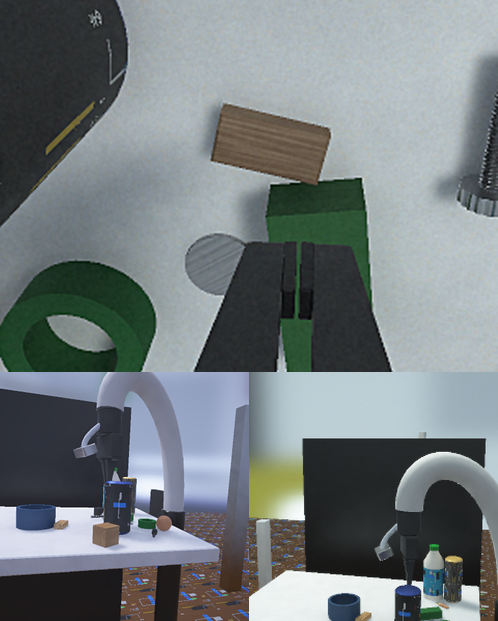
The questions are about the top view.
Find which of the coin at [213, 262] and the block at [271, 144] lies farther from the camera.

the coin

How far apart are the block at [271, 144] and the bolt at [492, 182] in real space, point to point?

roughly 6.8 cm

Estimate the distance from the camera to the bolt at [492, 182].

roughly 18.1 cm

nearer the camera? point [401, 306] or point [418, 77]

point [418, 77]

What is the depth value of point [174, 255]?

roughly 22.0 cm

Quick one: depth of point [261, 204]?

roughly 20.7 cm

When you look at this picture and think about how far things are from the camera, which would you say is nearer, point [239, 133] or point [413, 362]?

point [239, 133]

